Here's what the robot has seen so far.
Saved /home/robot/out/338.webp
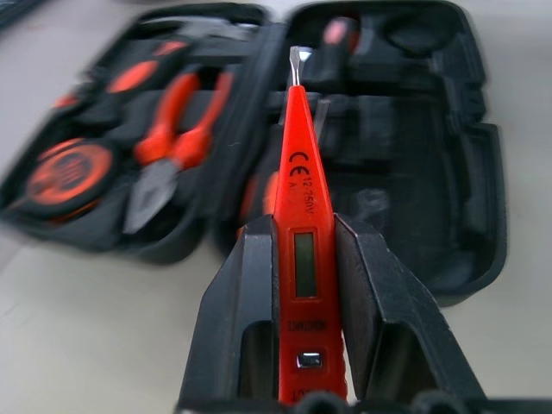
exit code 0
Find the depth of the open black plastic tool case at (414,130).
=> roughly 8.5 in
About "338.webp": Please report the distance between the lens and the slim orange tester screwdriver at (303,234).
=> roughly 3.5 in
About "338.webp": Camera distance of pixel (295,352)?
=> roughly 3.2 in
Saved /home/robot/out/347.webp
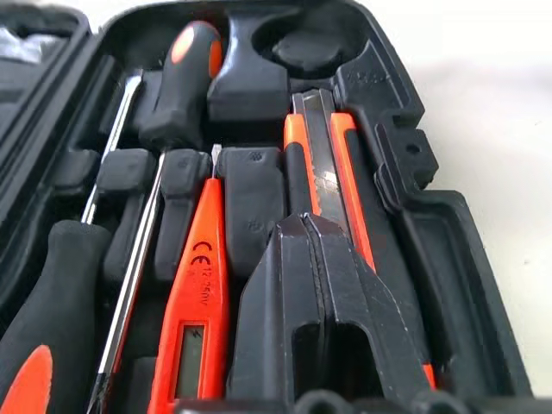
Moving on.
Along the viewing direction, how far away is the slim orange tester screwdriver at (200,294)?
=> roughly 3.7 in
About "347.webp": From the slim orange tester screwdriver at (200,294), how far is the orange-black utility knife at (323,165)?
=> roughly 2.4 in
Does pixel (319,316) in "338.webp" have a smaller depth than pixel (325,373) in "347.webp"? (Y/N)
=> N
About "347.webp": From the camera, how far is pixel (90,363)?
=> roughly 3.5 in
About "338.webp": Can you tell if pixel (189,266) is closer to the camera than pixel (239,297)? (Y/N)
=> N
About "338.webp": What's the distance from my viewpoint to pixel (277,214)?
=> roughly 3.7 in
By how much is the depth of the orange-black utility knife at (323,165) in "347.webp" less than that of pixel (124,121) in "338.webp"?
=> 4.6 in
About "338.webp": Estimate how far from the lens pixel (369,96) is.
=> roughly 8.8 in
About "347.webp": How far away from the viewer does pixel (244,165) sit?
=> roughly 4.7 in
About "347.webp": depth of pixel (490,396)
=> roughly 3.0 in
